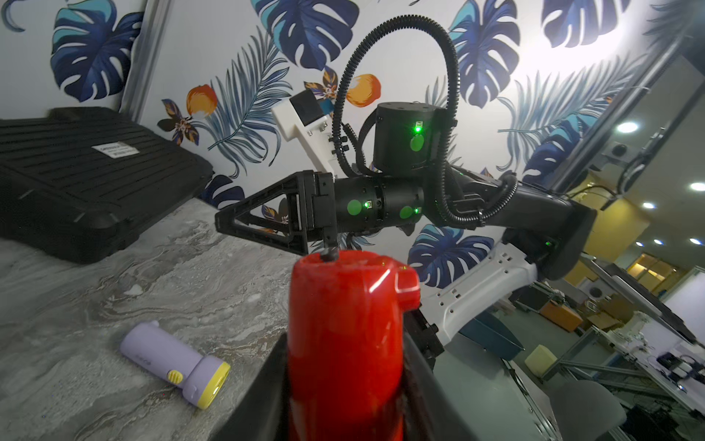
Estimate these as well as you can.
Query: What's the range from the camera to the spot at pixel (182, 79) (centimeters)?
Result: 59.5 cm.
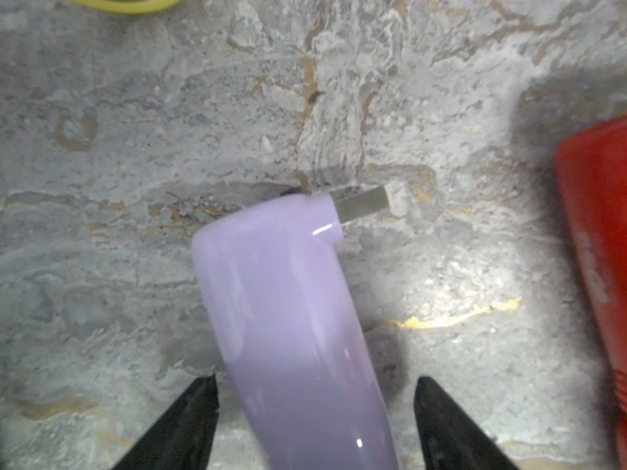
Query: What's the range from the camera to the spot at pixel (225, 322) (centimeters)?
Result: 7.4 cm.
